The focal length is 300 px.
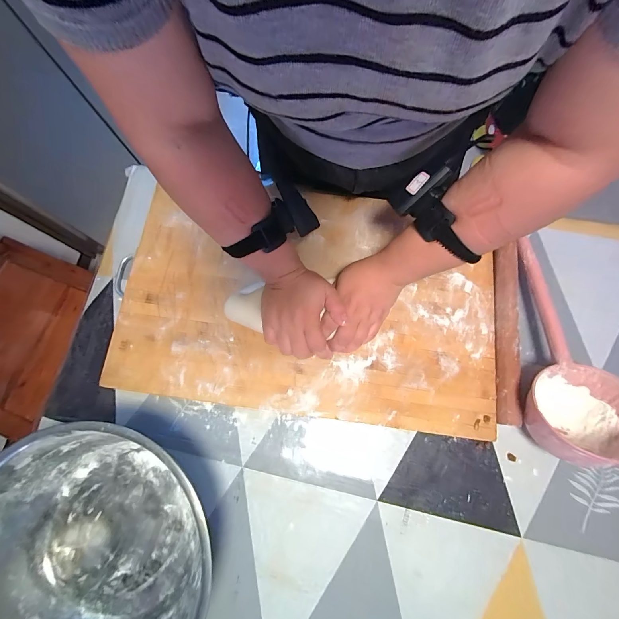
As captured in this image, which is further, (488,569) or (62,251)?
(62,251)

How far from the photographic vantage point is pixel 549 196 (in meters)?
0.25

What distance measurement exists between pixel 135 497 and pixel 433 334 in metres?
0.48

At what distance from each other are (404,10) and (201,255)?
40.0cm

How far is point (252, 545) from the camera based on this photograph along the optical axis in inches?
15.86

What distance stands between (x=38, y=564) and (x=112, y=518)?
0.331 feet

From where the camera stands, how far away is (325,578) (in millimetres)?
393

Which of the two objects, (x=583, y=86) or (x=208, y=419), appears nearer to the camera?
(x=583, y=86)

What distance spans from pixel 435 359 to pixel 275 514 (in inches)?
12.10

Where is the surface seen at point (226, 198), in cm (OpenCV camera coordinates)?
(-8.2, -11.1, 30.3)

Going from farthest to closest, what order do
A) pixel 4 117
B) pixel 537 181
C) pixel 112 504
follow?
pixel 4 117
pixel 112 504
pixel 537 181

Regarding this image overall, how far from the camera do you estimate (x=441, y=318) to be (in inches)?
17.57

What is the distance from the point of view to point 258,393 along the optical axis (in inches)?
16.81

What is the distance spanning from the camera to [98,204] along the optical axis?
1.01 m

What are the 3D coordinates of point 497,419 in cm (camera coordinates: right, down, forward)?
(25.2, 14.7, 40.6)

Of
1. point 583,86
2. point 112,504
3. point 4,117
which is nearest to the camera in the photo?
point 583,86

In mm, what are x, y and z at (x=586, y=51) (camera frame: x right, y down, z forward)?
(165, -154, 180)

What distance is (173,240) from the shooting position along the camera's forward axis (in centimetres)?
49.4

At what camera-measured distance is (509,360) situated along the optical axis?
415 millimetres

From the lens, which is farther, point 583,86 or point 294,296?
point 294,296

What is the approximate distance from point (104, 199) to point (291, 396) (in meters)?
1.02

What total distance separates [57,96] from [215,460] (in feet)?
3.67

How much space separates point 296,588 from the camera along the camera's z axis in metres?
0.39
